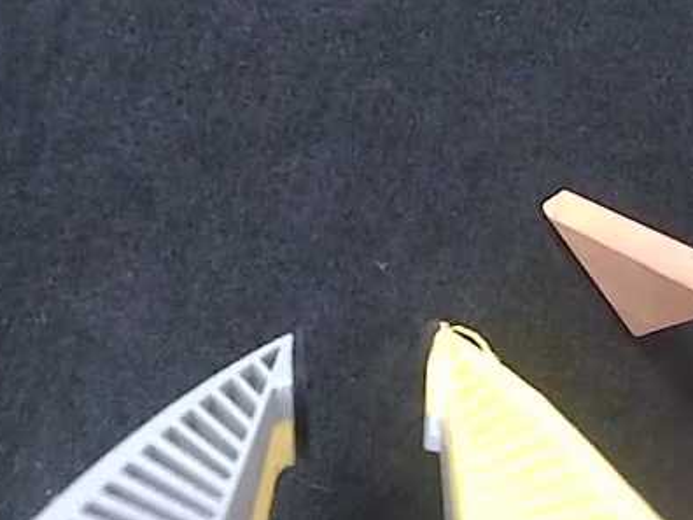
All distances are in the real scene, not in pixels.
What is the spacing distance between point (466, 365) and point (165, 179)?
0.077 m

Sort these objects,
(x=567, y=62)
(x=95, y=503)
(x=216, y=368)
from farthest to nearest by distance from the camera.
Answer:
(x=567, y=62)
(x=216, y=368)
(x=95, y=503)

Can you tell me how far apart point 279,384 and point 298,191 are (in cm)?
5.9

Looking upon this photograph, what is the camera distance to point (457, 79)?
179 millimetres

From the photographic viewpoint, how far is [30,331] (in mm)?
156

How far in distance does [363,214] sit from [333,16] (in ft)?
0.156

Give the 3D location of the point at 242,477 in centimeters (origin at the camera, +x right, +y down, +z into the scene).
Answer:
(-1.3, 2.7, 10.0)

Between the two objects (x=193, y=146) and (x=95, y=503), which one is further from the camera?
(x=193, y=146)

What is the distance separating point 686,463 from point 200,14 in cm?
14.0

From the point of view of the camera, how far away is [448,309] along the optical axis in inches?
6.51

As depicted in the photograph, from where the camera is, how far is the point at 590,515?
0.298 ft

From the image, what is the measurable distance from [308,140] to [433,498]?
3.06 inches

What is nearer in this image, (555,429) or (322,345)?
(555,429)

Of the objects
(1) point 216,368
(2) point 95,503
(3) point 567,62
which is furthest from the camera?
(3) point 567,62

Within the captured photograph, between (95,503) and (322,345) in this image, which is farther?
(322,345)

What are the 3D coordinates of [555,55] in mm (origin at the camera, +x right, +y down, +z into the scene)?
(48, -47, 183)

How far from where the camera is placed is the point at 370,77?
17.7cm

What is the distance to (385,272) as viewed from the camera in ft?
0.544

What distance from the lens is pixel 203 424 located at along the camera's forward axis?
4.22 inches

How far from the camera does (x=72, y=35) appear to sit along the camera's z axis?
172mm

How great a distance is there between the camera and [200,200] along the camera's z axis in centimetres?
16.6

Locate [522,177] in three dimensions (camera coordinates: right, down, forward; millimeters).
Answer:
(39, -18, 174)

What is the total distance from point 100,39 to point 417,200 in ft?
0.253
